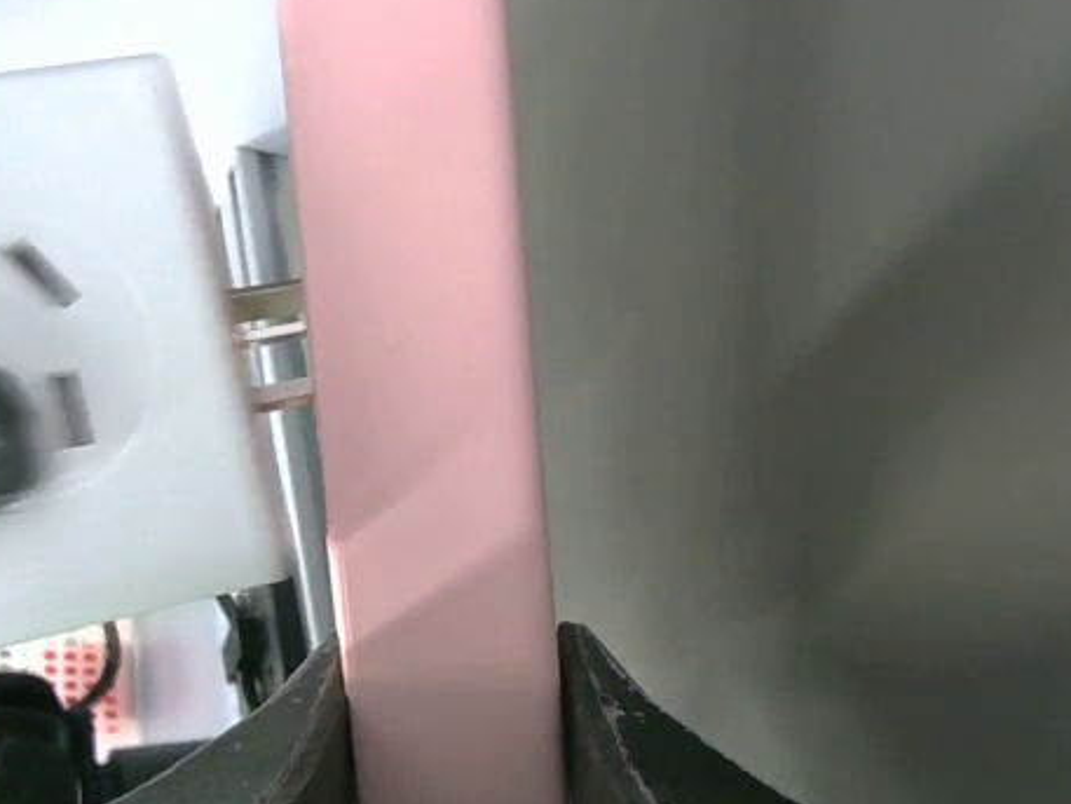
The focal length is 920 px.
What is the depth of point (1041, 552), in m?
0.102
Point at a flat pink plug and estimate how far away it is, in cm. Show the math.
Pixel: (425, 416)
Edges: (318, 414), (530, 396)
Apparent size = √((530 − 318)² + (414 − 396)²) = 213 px
True size ≈ 2.5 cm
Depth = focal length × true size / apparent size = 920 × 2.5 / 213 = 10.8 cm
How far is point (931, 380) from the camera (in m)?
0.114
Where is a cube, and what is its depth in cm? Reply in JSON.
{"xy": [3, 345], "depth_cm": 8.9}
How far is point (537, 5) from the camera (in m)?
0.195
